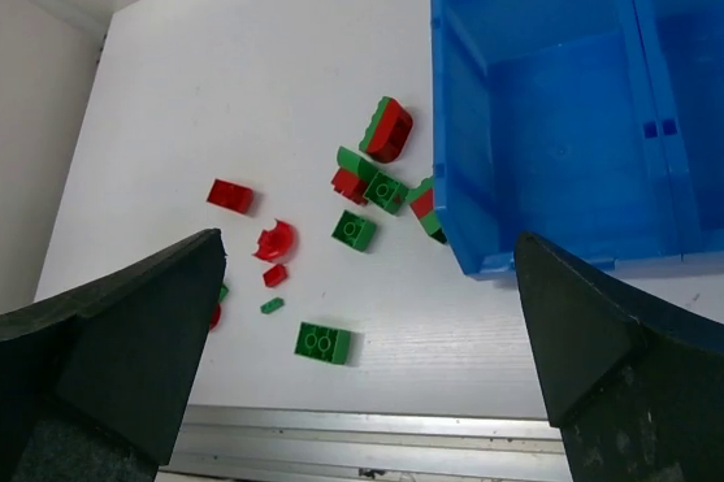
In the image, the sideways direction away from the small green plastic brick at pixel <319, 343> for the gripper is right.
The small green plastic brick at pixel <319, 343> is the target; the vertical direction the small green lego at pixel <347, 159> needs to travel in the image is down.
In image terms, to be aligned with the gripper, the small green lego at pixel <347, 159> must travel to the right.
